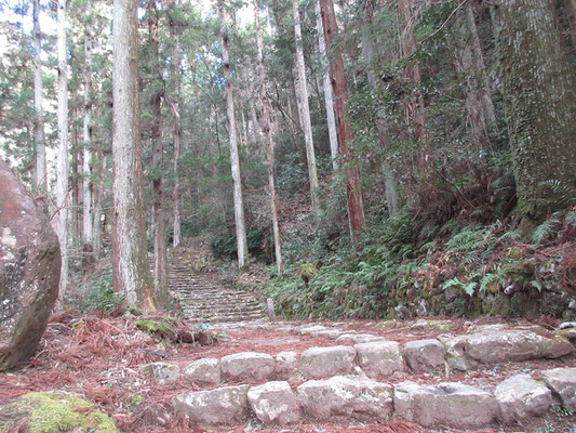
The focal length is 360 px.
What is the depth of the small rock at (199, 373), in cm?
269.3
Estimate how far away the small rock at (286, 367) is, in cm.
277.9
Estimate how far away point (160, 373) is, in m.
2.693
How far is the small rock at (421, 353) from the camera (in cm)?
269.7
